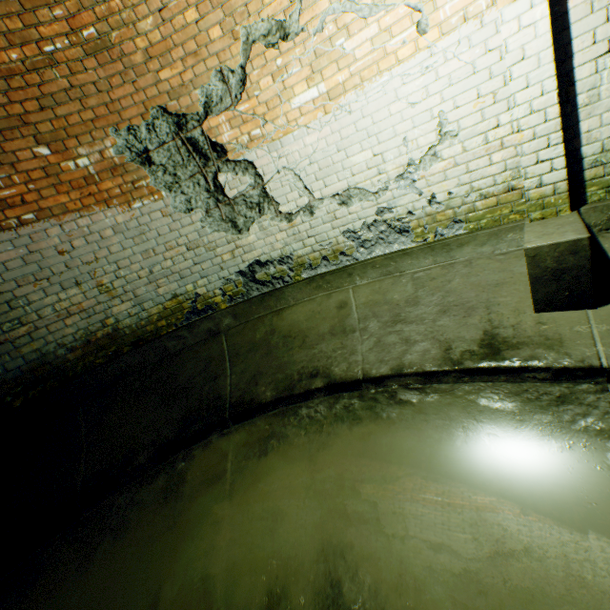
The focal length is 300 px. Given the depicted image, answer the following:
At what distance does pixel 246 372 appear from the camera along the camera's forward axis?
3.23 meters

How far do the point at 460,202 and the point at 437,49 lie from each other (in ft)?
4.24

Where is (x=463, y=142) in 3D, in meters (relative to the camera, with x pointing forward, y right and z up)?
(2.77, 1.44, 1.48)

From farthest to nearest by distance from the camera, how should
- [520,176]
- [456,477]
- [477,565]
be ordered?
[520,176], [456,477], [477,565]

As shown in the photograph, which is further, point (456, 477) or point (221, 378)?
point (221, 378)

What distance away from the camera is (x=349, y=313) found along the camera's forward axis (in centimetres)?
336

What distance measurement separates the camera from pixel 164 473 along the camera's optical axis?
8.06 feet

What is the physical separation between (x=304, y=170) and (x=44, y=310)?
3.21 meters

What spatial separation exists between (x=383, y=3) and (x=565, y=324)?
295cm

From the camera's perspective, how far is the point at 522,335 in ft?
7.18

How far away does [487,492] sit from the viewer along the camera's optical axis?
56.9 inches

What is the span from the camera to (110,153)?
10.9ft

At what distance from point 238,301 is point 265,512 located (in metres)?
2.61

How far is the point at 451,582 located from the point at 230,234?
3.54 meters

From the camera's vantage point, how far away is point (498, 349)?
2.16 metres

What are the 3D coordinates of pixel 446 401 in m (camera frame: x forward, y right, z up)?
(2.07, 0.96, -0.66)

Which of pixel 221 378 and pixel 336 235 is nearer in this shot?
pixel 221 378

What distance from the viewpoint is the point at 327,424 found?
7.50 ft

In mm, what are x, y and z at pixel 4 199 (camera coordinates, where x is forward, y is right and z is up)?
(3055, -3012, 1055)

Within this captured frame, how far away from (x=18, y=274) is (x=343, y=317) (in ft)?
11.2

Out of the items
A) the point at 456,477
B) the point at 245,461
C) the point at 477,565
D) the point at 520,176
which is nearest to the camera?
the point at 477,565

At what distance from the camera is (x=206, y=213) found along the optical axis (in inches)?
144

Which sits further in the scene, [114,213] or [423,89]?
[114,213]
